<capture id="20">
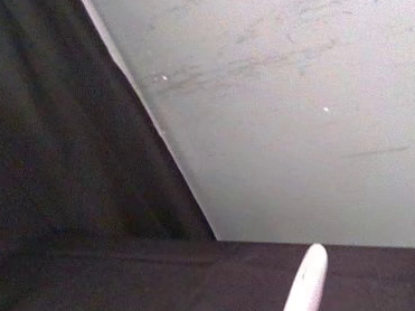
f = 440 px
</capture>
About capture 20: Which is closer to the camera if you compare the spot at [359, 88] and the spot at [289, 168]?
The spot at [359, 88]
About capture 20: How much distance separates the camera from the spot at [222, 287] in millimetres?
Around 470 millimeters
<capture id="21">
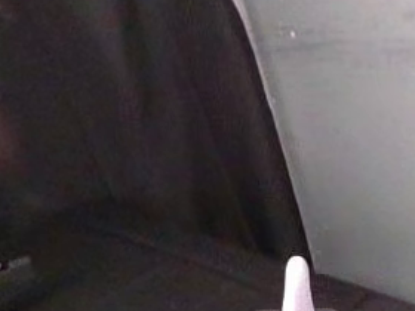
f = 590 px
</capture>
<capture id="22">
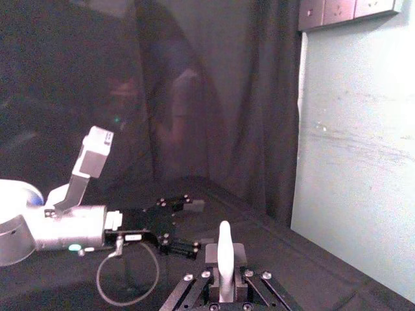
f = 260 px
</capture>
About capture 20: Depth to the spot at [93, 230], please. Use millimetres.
Around 1014 millimeters
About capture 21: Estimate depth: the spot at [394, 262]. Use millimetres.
Around 961 millimeters
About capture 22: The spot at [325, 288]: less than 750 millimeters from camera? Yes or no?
Yes
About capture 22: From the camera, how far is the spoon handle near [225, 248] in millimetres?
Around 140 millimeters
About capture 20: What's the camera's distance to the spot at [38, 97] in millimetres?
Around 932 millimeters
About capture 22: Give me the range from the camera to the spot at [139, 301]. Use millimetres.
Around 387 millimeters
